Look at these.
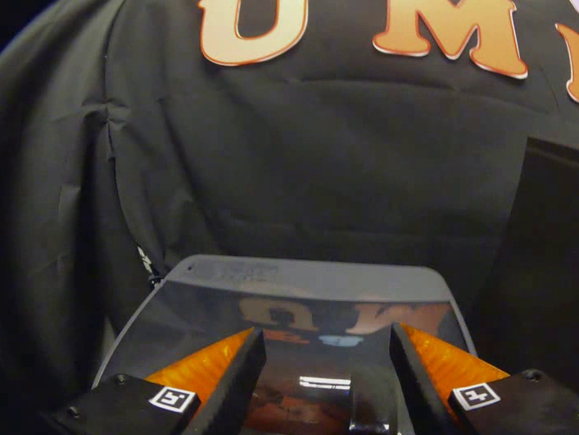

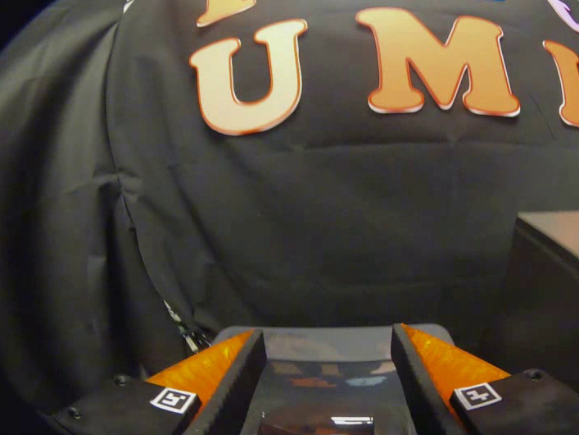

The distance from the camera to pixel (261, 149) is 0.626 m.
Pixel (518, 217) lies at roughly 0.227 m from the camera.
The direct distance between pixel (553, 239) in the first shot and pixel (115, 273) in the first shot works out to 0.972 m.
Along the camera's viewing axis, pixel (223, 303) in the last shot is 0.847 m out.
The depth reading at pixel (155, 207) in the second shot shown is 0.724 m.
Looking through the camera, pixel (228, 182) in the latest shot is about 0.687 m away.
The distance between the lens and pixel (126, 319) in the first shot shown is 0.743 m.
